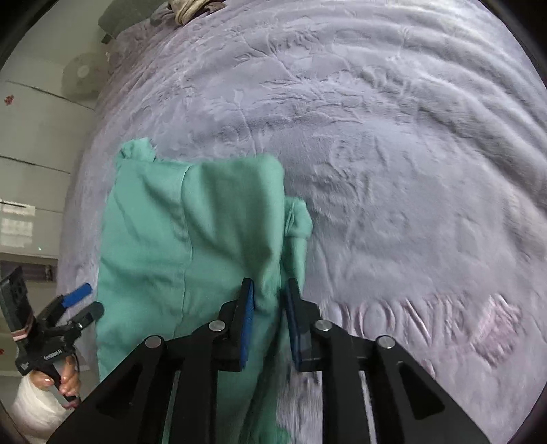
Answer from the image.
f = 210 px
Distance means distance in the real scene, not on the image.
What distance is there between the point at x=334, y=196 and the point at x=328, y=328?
9.2 cm
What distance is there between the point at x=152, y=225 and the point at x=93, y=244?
35.8 cm
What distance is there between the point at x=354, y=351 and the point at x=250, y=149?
16.8 cm
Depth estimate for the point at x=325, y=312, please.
That's 13.1 cm.
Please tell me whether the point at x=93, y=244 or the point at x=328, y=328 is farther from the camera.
The more distant is the point at x=93, y=244.
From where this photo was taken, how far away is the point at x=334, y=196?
The camera is 14.0 cm from the point at x=334, y=196.
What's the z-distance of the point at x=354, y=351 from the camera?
I'd say 6.3 cm.
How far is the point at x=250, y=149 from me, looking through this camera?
Maybe 17.5 cm.
